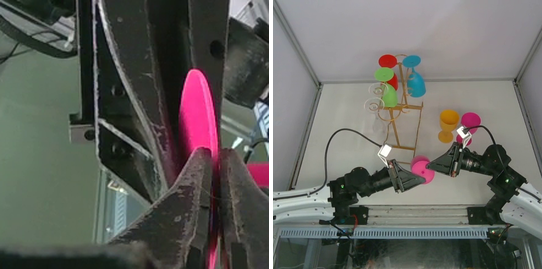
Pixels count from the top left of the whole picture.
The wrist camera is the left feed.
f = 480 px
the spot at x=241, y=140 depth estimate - 658 mm
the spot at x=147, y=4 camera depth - 206 mm
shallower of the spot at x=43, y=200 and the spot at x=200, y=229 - the spot at x=200, y=229
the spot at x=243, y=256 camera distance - 71 mm
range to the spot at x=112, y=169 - 235 mm
